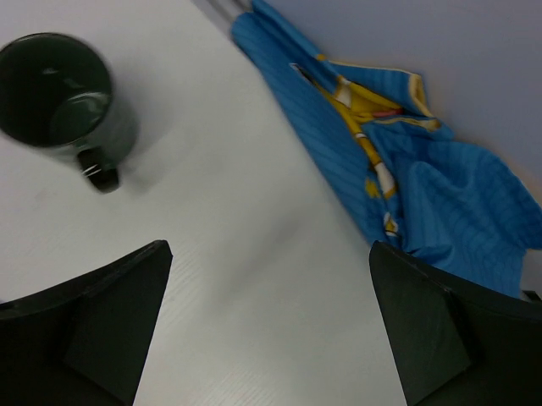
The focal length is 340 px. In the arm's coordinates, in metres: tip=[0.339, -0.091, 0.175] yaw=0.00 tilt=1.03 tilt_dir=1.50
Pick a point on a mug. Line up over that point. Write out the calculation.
Mug: pixel (63, 109)
Where the gripper would land: (249, 253)
Gap right in the image ≈ -0.178 m
Gap up in the image ≈ 0.135 m
Image right, in the arm's axes = (cos(yaw), sin(yaw)) = (cos(0.00), sin(0.00)) = (1.000, 0.000)
Image up, in the arm's axes = (-sin(yaw), cos(yaw)) = (0.000, 1.000)
Move = gap right × image right + gap up × image up = -0.178 × (1.000, 0.000) + 0.135 × (0.000, 1.000) = (-0.178, 0.135) m
Target = tip + move = (0.339, -0.091) + (-0.178, 0.135) = (0.161, 0.044) m
Distance to move = √((-0.178)² + 0.135²) = 0.223 m
Lined up already (within 0.02 m)? 0.223 ≥ 0.02, so no
